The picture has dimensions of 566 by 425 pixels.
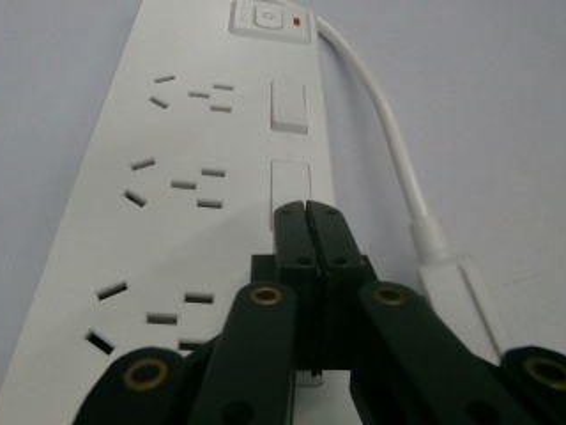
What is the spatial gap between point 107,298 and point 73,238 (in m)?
0.021

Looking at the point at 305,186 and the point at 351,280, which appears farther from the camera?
the point at 305,186

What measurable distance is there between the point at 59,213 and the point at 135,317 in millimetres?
64

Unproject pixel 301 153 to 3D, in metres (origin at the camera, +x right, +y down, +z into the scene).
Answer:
(0.007, -0.022, 0.140)

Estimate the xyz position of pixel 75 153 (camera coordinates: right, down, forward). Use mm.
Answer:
(-84, -24, 151)

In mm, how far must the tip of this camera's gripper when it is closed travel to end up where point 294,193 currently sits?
20

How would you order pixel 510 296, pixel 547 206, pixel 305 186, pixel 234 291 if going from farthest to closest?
pixel 547 206 > pixel 510 296 > pixel 305 186 > pixel 234 291

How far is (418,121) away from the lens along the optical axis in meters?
0.200

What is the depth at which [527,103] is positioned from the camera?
0.747 ft

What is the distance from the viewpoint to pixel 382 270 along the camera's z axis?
0.481 feet

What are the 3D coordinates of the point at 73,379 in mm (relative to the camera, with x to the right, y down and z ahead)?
(-49, 39, 87)

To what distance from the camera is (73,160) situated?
149 mm

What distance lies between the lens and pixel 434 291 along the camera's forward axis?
0.112 meters

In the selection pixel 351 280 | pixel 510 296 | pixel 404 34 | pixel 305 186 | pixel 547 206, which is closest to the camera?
pixel 351 280

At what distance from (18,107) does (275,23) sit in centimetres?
12.0

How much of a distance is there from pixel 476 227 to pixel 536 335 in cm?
4.6

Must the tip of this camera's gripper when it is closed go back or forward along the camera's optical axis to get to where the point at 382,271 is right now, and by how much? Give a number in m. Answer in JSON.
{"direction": "forward", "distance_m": 0.033}

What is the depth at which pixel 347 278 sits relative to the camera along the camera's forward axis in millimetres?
77

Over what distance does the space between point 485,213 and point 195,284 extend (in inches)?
5.27

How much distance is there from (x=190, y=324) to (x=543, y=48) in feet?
0.983

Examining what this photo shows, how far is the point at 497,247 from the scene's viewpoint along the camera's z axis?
164mm

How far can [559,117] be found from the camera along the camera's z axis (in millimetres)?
226

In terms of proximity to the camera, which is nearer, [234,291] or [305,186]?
[234,291]

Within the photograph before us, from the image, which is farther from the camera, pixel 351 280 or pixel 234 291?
pixel 234 291

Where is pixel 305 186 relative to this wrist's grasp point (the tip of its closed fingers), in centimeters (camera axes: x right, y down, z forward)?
(0.2, -1.5, 1.8)

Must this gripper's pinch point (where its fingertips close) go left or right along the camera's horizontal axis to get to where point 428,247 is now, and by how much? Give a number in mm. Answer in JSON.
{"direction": "right", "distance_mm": 42}

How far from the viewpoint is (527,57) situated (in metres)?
0.259
